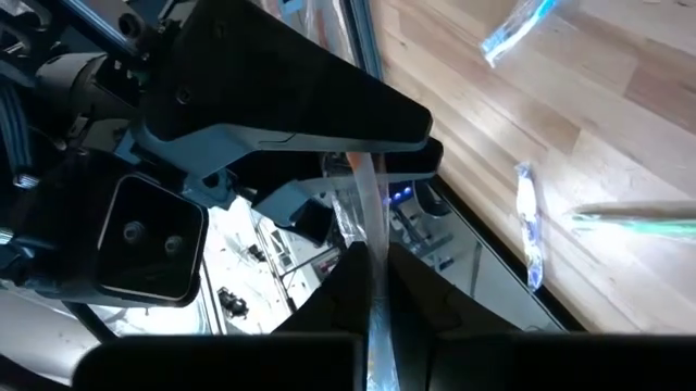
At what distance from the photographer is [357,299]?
0.068 metres

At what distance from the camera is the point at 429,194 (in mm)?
668

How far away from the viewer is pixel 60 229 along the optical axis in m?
0.120

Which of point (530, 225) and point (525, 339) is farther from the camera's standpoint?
point (530, 225)

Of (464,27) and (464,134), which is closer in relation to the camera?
(464,27)

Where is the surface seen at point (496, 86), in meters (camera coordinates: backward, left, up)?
(-0.361, -0.150, 0.116)

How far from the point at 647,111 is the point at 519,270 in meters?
0.333

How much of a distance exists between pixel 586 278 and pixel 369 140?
16.00 inches

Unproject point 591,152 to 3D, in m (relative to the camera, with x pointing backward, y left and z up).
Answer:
(-0.292, -0.202, 0.039)

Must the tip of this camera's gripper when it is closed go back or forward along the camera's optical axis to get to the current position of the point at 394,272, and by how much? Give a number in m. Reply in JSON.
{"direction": "back", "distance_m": 0.025}

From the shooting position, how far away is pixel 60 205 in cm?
12.0

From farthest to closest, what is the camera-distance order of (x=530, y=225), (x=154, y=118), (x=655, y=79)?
(x=530, y=225)
(x=655, y=79)
(x=154, y=118)

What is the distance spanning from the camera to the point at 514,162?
1.330ft

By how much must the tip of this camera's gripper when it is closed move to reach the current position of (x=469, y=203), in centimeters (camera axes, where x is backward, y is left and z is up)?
(-48.4, -19.0, 1.0)

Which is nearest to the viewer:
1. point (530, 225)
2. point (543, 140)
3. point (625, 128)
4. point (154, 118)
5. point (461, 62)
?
point (154, 118)

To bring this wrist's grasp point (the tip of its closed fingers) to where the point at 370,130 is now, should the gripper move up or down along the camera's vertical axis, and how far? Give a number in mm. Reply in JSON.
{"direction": "up", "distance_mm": 39}

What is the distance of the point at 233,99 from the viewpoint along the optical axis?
10.7 cm

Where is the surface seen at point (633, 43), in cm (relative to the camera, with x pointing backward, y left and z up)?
(-21.5, -17.5, 9.6)

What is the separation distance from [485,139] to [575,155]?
0.137 meters

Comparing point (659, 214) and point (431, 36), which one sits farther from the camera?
point (431, 36)

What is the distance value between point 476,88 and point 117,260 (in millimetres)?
382

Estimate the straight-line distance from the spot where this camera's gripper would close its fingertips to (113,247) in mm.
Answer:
96

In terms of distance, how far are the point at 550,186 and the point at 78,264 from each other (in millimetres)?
393

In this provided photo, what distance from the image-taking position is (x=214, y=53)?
0.356 feet

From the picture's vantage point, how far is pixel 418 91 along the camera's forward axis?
21.58 inches

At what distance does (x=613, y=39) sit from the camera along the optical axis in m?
0.224

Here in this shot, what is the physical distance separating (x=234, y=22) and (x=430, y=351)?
0.109 meters
